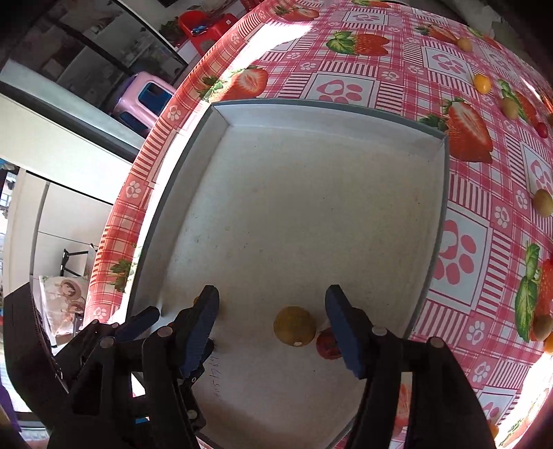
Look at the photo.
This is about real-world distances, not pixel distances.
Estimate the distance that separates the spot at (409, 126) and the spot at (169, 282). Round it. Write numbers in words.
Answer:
ten inches
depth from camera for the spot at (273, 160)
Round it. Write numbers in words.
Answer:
seven inches
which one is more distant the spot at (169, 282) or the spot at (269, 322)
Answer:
the spot at (169, 282)
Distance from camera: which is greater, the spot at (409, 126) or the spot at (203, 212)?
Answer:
the spot at (203, 212)
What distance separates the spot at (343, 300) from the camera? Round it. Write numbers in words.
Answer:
four inches
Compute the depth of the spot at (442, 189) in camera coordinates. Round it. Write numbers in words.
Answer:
four inches
